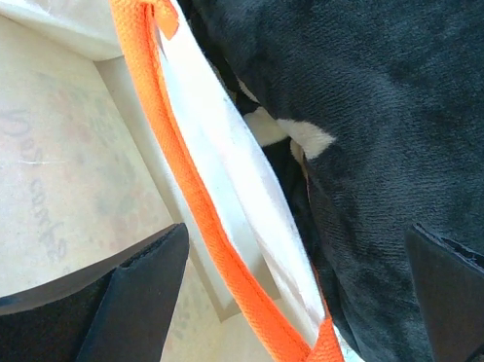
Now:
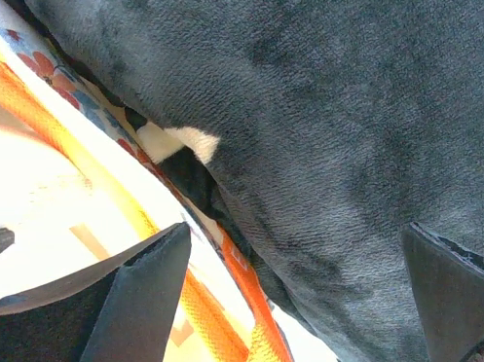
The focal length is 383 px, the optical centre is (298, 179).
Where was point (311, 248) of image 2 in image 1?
[390, 260]
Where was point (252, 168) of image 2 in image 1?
[357, 173]
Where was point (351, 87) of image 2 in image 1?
[479, 120]
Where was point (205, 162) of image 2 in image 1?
[310, 158]
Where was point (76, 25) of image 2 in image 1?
[235, 14]
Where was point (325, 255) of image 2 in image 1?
[403, 270]
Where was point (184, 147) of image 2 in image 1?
[287, 139]
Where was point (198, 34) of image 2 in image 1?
[348, 43]
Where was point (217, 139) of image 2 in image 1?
[332, 139]
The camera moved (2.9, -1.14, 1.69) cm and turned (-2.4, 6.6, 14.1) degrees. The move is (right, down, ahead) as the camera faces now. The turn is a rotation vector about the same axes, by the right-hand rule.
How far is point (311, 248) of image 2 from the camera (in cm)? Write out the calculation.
In image 1: (390, 260)
Lens distortion: small
With the camera's turn undone = (390, 260) rotated by (2.4, -6.6, -14.1) degrees = (359, 223)
Shift in x = 359 - 311 = 48 px
Pixels from centre = 359 - 298 = 61 px
Depth = (focal length * move right - pixels from centre * move ahead) / shift = (383 * 2.9 - 61 * 1.69) / 48 = (1110.7 - 103.09) / 48 = 1007.61 / 48 = 21.0 cm
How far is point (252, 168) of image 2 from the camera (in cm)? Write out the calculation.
In image 1: (357, 173)
Lens distortion: small
With the camera's turn undone = (357, 173) rotated by (2.4, -6.6, -14.1) degrees = (308, 149)
Shift in x = 308 - 252 = 56 px
Pixels from centre = 308 - 298 = 10 px
Depth = (focal length * move right - pixels from centre * move ahead) / shift = (383 * 2.9 - 10 * 1.69) / 56 = (1110.7 - 16.9) / 56 = 1093.8 / 56 = 19.5 cm
